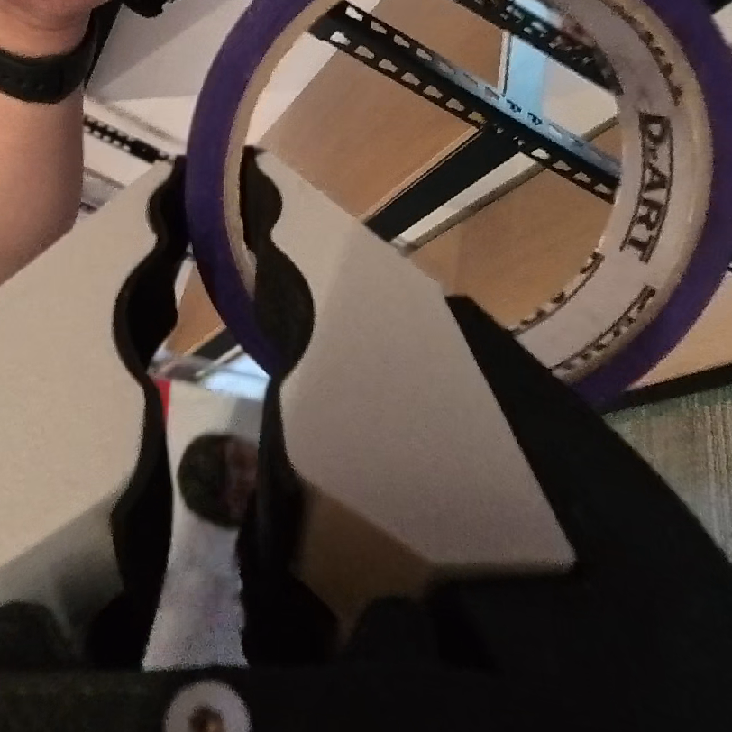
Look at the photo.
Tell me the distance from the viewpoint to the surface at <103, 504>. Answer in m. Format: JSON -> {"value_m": 0.070}
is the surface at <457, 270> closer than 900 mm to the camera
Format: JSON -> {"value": false}
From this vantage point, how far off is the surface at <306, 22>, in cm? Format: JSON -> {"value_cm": 10.9}
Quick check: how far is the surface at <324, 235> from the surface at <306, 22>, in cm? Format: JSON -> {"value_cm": 3.6}
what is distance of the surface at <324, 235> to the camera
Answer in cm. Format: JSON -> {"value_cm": 10.6}
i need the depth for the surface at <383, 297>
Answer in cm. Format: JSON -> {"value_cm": 9.8}
